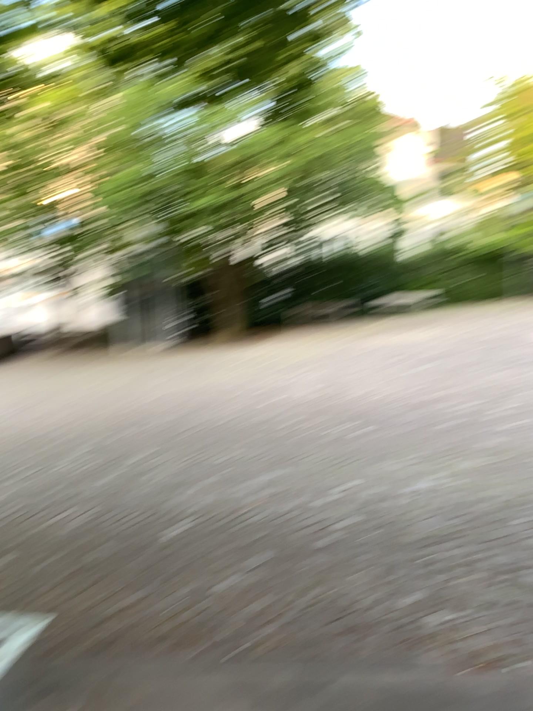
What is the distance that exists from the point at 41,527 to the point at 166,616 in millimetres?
2021

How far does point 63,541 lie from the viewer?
14.2 feet

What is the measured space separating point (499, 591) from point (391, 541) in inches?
31.3

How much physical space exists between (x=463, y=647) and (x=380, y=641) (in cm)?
37

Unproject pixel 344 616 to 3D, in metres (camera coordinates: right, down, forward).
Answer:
(0.38, 1.32, 2.97)

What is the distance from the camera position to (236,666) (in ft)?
8.38

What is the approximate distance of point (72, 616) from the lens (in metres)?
3.18

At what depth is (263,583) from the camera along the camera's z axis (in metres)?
3.40

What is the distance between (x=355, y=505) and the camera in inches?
174

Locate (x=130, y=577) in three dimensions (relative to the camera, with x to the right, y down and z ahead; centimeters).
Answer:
(-84, 137, 362)

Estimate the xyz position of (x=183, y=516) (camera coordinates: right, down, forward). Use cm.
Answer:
(-65, 126, 457)

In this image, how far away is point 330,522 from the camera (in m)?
4.16

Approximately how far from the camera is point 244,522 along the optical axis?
432 centimetres

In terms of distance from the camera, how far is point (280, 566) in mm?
3584

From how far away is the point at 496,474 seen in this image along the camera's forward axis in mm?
4668
